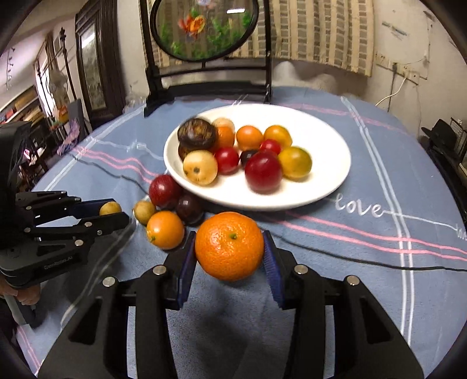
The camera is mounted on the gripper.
Is the part of the white plate at (310, 133) lost if only the right half of the frame is kept? No.
If the photo were rotated a quarter turn counterclockwise, would the white plate at (310, 133) end up nearer the bottom or top? Top.
